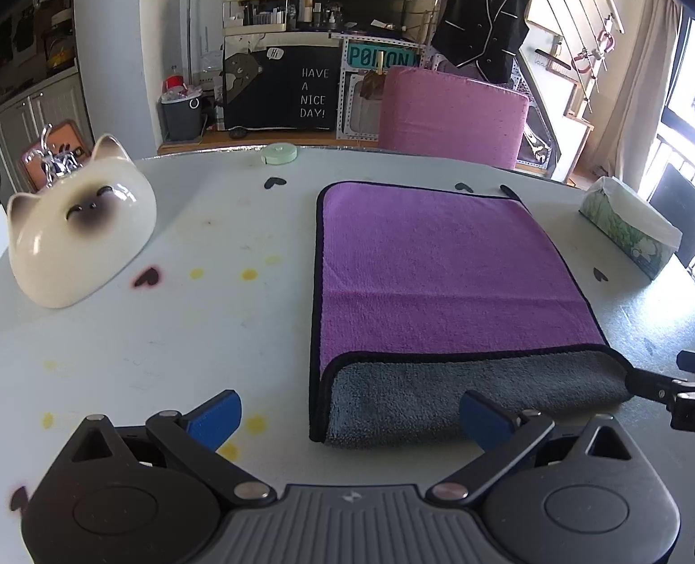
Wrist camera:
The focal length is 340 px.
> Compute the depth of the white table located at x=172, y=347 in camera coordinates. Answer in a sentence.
The white table located at x=172, y=347 is at a depth of 0.228 m.
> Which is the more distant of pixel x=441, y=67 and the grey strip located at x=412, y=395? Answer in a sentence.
Ranking pixel x=441, y=67 and the grey strip located at x=412, y=395 by depth, the farther comes out as pixel x=441, y=67.
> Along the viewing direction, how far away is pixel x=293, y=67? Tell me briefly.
The range from the camera to pixel x=293, y=67 is 1.441 m.
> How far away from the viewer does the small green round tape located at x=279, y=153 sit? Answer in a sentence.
The estimated depth of the small green round tape located at x=279, y=153 from the camera is 0.435 m.
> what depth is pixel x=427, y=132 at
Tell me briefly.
Pixel x=427, y=132 is at a depth of 1.430 m.
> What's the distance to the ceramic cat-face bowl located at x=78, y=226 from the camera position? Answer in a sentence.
The depth of the ceramic cat-face bowl located at x=78, y=226 is 0.214 m.
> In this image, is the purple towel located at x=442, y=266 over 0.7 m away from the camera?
No
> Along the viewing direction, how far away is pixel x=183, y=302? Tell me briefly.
The range from the camera to pixel x=183, y=302 is 0.259 m.
